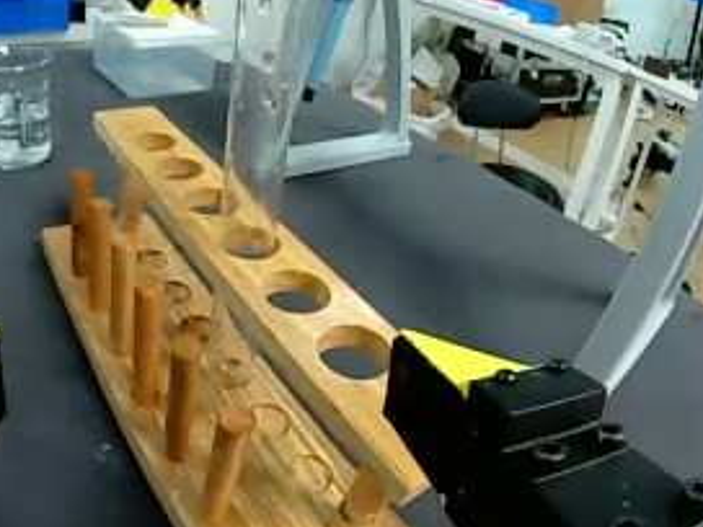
<question>How far away does the point at (303, 450) sit from the point where this was shot?</question>
<answer>20.9cm</answer>
<question>How far away does the point at (562, 127) sit from the point where this was shot?</question>
<answer>343.2cm</answer>
<question>How far away does the point at (466, 339) sit from the point where this was shot?</question>
<answer>30.7cm</answer>
<question>How far away does the point at (298, 259) sit from the point where this was shot?</question>
<answer>18.8cm</answer>
